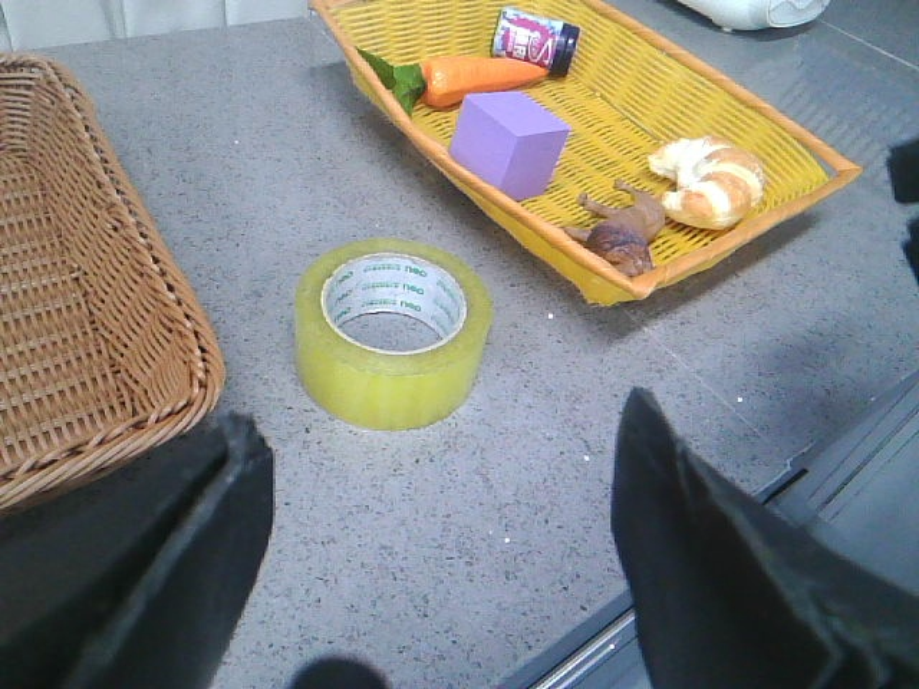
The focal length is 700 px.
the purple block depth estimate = 19.5 inches
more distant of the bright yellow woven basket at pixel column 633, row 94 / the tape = The bright yellow woven basket
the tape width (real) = 4.0 inches
